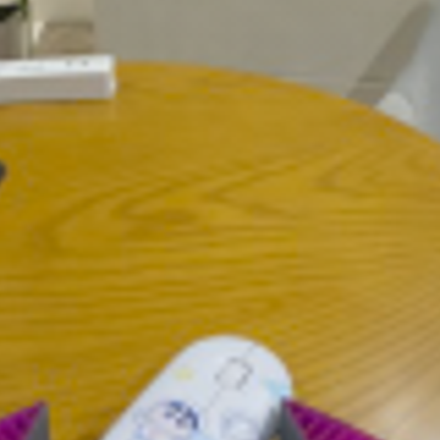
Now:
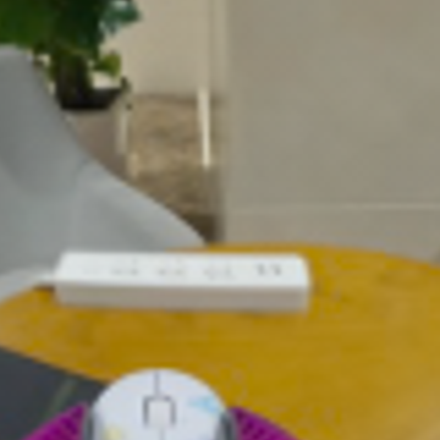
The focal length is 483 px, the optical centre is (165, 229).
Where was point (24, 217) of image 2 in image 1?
out of view
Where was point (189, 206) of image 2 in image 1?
hidden
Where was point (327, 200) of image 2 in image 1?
hidden
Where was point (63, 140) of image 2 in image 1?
out of view
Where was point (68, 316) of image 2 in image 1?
out of view
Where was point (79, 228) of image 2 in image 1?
out of view
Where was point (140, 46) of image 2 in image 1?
out of view
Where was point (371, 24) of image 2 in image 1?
out of view
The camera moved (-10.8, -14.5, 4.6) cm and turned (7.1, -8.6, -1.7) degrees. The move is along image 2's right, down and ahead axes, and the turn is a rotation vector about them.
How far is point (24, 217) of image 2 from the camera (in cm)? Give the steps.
Match in image 1: out of view, so can't triangulate
Depth by eye ≈ 100.1 cm
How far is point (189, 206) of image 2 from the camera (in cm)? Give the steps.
Match in image 1: hidden, so can't triangulate
Depth by eye ≈ 231.6 cm
